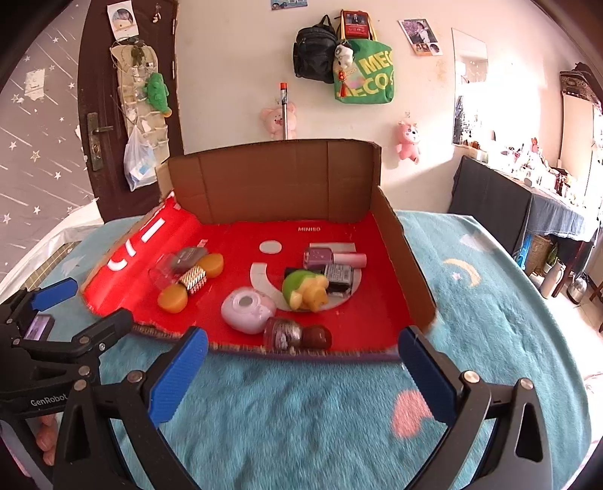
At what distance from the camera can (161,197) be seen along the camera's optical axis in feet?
1.109

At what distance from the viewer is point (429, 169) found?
124.4cm

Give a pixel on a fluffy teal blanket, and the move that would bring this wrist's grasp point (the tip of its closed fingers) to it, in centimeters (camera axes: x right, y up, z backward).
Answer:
(302, 415), offset (-0.1, -8.1, -2.0)

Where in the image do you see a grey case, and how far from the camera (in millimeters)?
(189, 256), 289 millimeters

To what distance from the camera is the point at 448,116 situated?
1.015 metres

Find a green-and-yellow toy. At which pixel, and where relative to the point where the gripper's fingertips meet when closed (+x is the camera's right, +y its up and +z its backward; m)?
(303, 288), offset (0.001, 0.012, -0.087)

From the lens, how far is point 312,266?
0.877 feet

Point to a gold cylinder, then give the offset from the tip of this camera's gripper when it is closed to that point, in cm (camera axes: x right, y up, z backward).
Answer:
(193, 280), offset (-12.6, 1.5, -11.6)

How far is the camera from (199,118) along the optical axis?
114.1cm

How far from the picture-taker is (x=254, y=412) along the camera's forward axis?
0.151 m

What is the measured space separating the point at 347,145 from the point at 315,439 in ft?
1.149

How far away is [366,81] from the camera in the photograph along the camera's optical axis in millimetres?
862

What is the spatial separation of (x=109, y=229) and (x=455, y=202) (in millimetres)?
1805

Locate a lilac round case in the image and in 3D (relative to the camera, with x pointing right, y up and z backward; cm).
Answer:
[248, 309], at (-5.0, -4.4, -20.6)

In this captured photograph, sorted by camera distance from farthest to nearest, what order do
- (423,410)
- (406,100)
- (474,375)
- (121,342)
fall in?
1. (406,100)
2. (121,342)
3. (423,410)
4. (474,375)

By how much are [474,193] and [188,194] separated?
145.5 cm

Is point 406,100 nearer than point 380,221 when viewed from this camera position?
No

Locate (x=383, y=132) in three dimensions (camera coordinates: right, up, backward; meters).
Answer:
(0.479, 0.765, -1.146)

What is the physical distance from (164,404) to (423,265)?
31.7cm

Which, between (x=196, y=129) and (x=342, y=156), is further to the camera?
(x=196, y=129)

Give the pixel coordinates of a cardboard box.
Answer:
(275, 181)

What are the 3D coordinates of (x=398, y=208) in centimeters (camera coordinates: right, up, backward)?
(64.9, 35.8, -142.7)

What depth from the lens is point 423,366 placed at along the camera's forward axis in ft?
0.256
